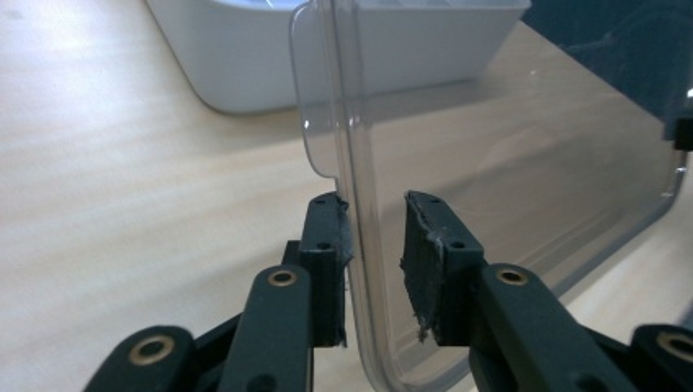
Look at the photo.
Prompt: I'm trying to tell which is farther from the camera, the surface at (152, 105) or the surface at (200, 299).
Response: the surface at (152, 105)

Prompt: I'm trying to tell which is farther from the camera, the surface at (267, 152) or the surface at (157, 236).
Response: the surface at (267, 152)

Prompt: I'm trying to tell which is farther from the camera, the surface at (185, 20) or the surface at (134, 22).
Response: the surface at (134, 22)

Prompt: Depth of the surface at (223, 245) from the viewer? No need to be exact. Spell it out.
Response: eighteen centimetres

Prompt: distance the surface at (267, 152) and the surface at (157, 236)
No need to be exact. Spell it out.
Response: eight centimetres

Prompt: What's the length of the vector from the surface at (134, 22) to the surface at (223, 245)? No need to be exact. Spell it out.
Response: twenty-two centimetres

